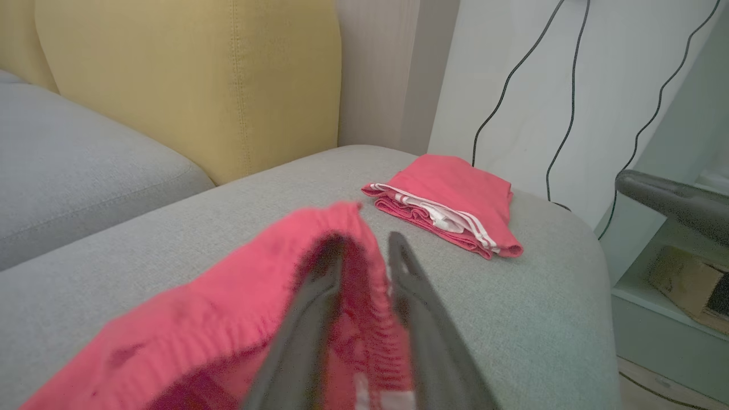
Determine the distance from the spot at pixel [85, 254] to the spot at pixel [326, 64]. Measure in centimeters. 52.5 centimeters
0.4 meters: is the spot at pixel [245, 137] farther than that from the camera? yes
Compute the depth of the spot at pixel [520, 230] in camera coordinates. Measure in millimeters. 363 millimeters
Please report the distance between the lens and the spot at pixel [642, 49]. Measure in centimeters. 54.7 centimeters
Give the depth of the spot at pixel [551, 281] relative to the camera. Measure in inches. 11.4 inches
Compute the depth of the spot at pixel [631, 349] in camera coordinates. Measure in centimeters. 63.9 centimeters
